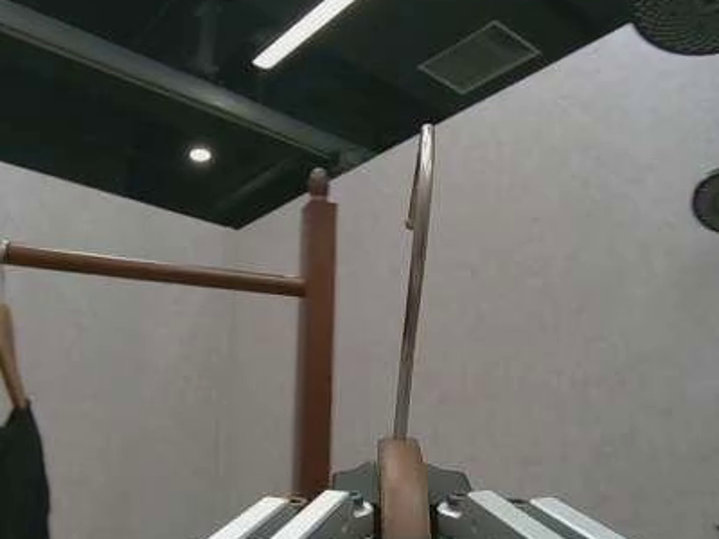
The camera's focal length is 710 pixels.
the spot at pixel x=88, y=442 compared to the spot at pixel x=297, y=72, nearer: The spot at pixel x=88, y=442
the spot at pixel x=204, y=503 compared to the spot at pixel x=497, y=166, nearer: The spot at pixel x=497, y=166
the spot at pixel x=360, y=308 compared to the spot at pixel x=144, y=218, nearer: The spot at pixel x=360, y=308
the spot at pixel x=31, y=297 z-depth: 2.3 m
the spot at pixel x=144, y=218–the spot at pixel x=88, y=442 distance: 0.8 m
